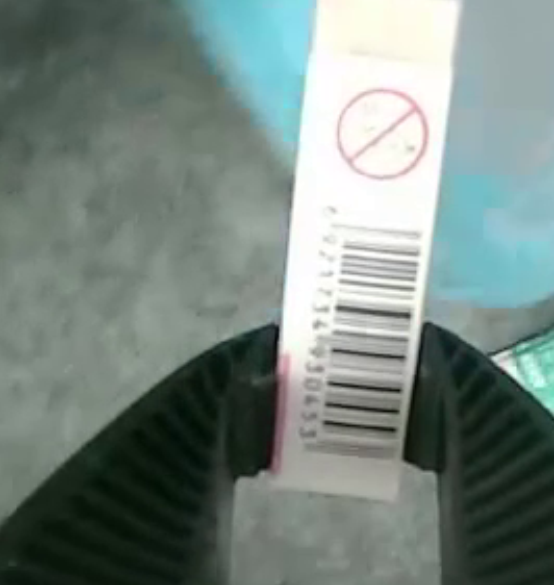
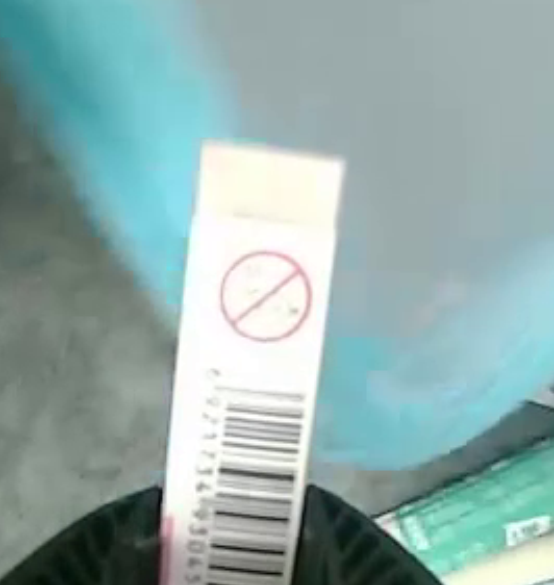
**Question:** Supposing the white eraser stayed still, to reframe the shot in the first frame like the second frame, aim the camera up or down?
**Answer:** up

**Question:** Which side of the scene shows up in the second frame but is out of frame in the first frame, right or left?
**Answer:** right

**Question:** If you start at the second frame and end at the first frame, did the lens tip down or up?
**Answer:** down

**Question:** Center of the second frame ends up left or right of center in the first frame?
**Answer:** right

